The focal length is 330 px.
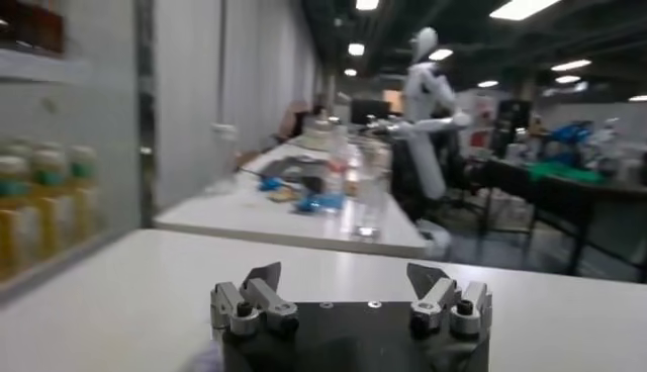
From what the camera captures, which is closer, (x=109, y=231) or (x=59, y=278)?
(x=59, y=278)

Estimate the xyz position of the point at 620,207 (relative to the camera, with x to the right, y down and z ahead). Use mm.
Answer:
(1871, 103, 2084)

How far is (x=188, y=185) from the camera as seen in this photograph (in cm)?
254.5

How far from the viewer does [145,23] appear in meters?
0.69

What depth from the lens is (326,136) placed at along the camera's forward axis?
7.376ft

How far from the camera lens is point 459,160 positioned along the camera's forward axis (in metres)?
3.70

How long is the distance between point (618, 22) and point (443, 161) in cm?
514.7

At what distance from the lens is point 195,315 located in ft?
1.36

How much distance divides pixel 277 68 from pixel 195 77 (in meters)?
2.81

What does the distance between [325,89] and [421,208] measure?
5141 mm

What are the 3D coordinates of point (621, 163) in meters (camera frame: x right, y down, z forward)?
(4.973, -0.469, 5.520)

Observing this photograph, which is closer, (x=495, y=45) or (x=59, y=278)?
(x=59, y=278)

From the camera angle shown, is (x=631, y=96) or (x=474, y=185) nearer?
(x=474, y=185)

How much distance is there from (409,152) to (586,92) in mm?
6422

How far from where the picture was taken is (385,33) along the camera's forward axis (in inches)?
257.74

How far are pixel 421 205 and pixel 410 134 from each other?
642 millimetres

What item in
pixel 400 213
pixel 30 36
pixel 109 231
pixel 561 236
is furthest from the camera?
pixel 561 236

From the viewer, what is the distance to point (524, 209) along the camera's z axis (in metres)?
3.98

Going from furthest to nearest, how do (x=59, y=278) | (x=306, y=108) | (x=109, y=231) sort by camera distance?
(x=306, y=108) → (x=109, y=231) → (x=59, y=278)

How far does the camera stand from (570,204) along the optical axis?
6.891 ft

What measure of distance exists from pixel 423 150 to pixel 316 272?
6.065 feet

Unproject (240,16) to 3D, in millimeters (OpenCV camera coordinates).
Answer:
(-819, -1708, 3244)

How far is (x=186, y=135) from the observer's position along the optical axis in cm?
242.6
